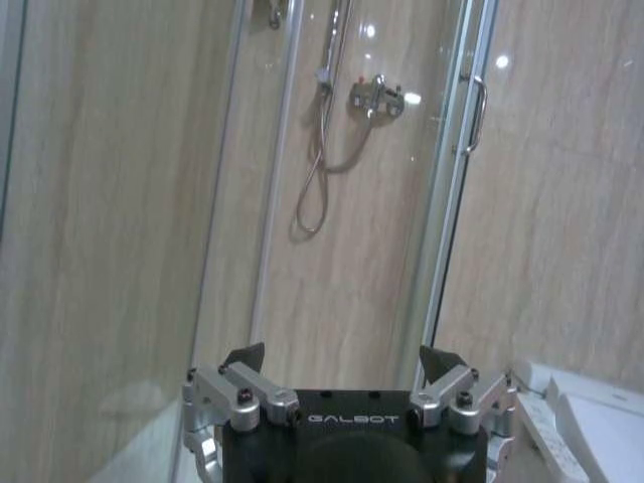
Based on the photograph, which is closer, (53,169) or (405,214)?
(53,169)

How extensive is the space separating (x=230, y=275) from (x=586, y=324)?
141.3cm

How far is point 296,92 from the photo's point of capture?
1318 mm

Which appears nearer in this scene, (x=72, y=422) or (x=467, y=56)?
(x=72, y=422)

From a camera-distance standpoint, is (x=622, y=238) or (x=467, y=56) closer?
(x=467, y=56)

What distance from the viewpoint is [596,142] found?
1247mm

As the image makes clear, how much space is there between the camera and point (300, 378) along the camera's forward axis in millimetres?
1348

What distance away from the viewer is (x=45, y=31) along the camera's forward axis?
1.772 feet

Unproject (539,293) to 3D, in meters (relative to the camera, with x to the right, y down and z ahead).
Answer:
(0.826, 0.144, 1.276)

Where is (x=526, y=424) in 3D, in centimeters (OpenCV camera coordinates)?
(59.7, 40.7, 98.2)

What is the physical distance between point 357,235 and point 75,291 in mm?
939

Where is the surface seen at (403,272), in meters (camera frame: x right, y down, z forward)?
(0.300, 0.084, 1.315)

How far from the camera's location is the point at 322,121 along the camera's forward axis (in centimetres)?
131.1

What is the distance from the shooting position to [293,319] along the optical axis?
1347 mm

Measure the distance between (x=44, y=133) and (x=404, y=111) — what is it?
1.111 m

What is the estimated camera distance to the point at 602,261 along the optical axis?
49.49 inches

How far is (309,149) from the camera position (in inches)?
52.10

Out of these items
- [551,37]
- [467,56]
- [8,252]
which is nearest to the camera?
[8,252]

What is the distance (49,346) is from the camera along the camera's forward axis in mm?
584

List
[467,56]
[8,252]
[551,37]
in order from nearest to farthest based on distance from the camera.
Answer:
[8,252]
[467,56]
[551,37]

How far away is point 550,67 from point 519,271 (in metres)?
0.594

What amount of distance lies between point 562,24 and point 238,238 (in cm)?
140.1

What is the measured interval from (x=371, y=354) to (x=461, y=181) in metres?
0.666
